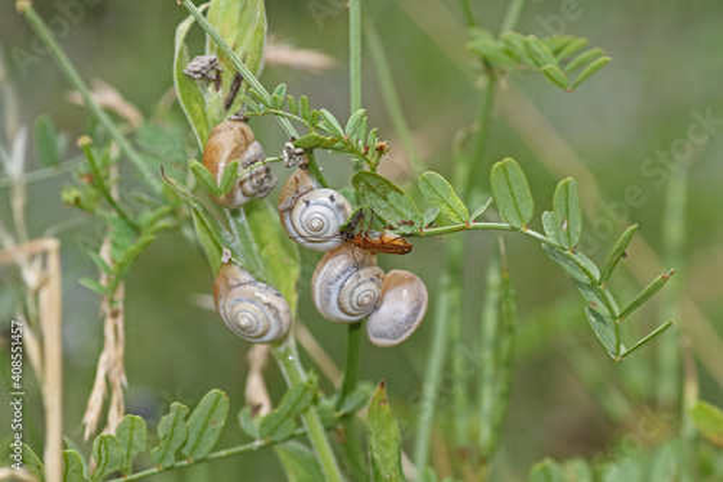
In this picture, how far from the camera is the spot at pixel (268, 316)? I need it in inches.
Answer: 8.8
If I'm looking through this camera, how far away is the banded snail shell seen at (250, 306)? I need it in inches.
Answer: 8.7
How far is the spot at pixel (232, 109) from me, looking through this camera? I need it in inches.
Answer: 9.1
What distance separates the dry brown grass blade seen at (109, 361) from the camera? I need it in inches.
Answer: 9.9
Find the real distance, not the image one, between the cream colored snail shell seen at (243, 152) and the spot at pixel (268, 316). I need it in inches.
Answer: 1.1
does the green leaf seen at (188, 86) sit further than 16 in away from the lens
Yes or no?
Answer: No
